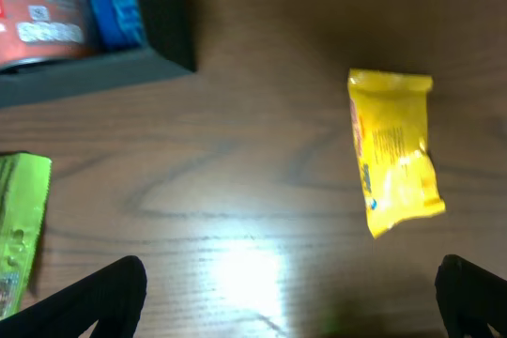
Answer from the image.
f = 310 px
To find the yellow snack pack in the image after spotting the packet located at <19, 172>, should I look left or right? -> Right
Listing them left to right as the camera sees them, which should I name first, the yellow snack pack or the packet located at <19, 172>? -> The packet
